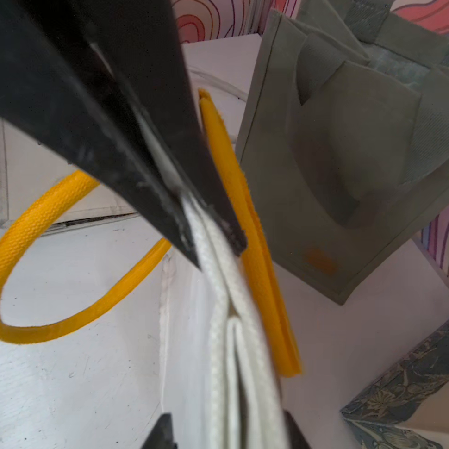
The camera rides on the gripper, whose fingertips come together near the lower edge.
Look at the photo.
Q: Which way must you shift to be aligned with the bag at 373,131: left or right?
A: Right.
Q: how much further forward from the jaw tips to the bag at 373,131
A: 27.6 centimeters.
